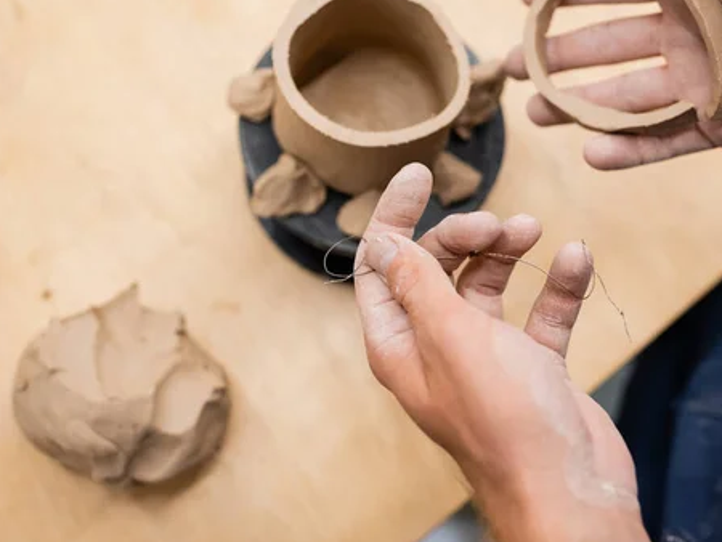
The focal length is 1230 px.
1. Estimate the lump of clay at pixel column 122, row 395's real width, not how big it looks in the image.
9.1 cm
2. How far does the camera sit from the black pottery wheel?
55.4 cm
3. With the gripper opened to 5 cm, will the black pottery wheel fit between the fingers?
No
